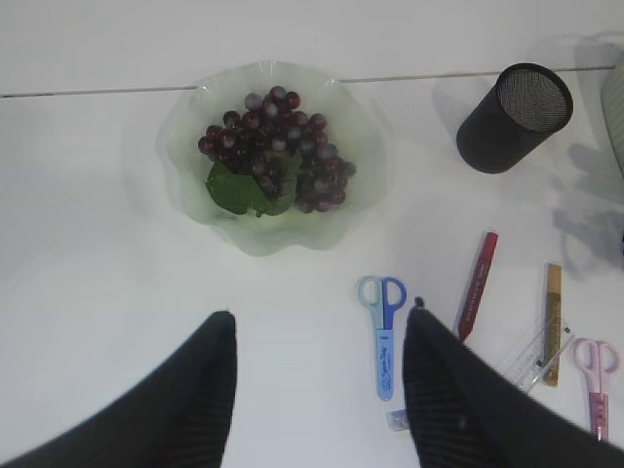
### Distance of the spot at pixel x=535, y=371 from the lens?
50.2 centimetres

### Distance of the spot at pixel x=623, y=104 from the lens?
57.6 centimetres

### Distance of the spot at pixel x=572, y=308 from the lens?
53.3 centimetres

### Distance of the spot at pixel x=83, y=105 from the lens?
53.7 centimetres

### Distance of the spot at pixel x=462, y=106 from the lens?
60.0 centimetres

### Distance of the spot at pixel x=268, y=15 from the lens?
60.6 centimetres

